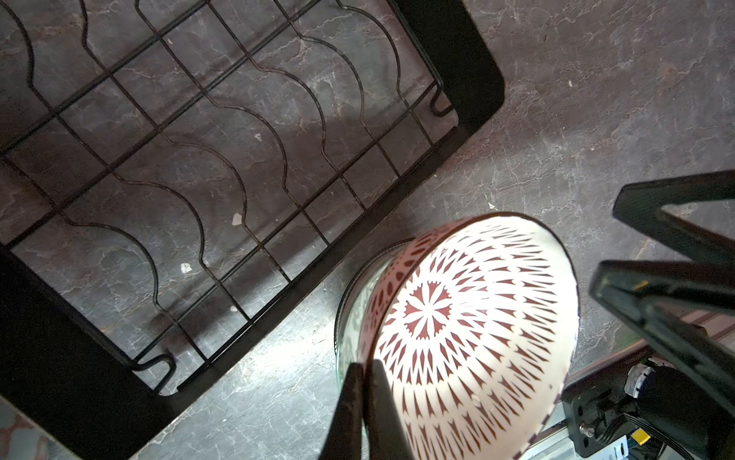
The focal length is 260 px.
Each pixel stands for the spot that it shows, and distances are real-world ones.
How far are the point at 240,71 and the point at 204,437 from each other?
0.847 feet

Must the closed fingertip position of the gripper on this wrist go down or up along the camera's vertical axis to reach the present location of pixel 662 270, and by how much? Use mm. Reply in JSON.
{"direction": "up", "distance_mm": 40}

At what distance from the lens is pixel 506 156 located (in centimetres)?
24.0

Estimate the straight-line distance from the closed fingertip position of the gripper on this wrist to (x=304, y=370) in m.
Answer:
0.139

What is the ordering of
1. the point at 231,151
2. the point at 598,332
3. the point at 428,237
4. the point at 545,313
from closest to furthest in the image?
1. the point at 428,237
2. the point at 545,313
3. the point at 231,151
4. the point at 598,332

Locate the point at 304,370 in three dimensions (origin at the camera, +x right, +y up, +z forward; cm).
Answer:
(-4.9, -10.9, 21.1)

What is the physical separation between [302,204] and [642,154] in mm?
359

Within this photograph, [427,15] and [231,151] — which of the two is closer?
[427,15]

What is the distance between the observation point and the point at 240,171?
191 millimetres

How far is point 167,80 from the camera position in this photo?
176mm

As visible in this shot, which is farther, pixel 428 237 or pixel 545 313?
pixel 545 313

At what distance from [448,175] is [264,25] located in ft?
0.588

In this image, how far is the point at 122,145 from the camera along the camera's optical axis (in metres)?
0.173

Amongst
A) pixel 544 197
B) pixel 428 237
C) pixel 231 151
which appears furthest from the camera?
pixel 544 197

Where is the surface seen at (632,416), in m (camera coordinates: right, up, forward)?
(0.278, -0.182, 0.267)

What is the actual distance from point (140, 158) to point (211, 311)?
11.0 centimetres

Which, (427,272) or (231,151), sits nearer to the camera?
(427,272)

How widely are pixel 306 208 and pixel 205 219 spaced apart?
72 mm

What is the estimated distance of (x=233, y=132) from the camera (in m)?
0.188

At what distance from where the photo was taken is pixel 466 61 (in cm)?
16.6

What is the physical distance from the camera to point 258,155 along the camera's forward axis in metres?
0.192

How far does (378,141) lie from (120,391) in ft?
0.736

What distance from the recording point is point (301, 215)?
0.663 ft

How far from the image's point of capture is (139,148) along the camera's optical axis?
0.175 metres

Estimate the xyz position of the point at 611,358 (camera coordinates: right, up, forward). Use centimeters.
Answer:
(27.6, -13.5, 28.7)

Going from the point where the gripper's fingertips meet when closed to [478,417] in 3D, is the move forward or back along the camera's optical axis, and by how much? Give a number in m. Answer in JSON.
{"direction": "forward", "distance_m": 0.042}

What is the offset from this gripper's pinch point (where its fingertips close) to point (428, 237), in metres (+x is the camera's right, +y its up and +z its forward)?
(0.026, 0.047, 0.009)
